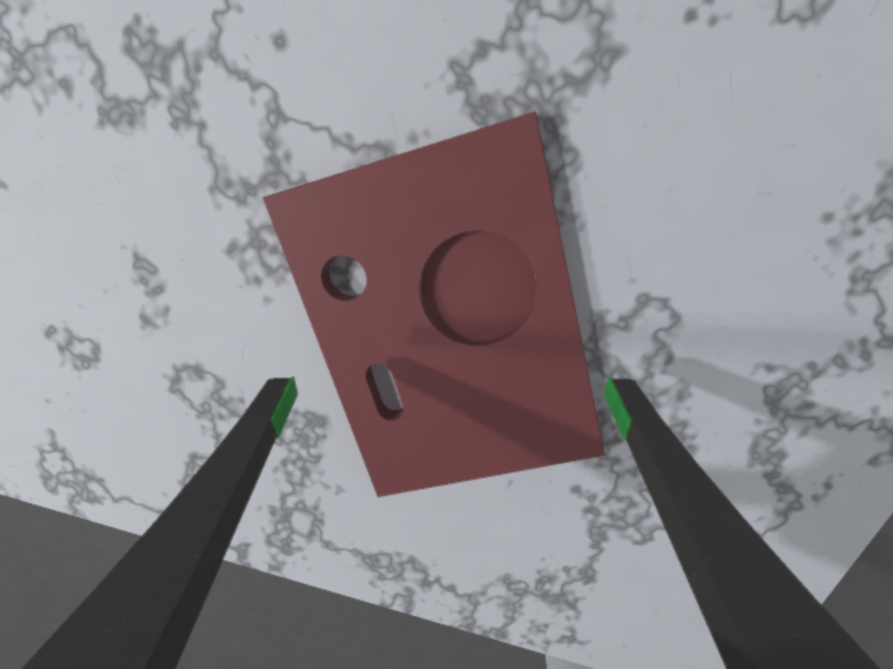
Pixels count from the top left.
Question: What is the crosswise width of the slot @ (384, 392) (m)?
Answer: 0.01

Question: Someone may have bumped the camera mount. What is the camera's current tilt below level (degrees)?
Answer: 71

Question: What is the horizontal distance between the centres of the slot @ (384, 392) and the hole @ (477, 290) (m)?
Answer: 0.05

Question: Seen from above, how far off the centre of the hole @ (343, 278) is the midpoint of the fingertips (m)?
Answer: 0.05

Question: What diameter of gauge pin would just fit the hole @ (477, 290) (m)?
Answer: 0.04

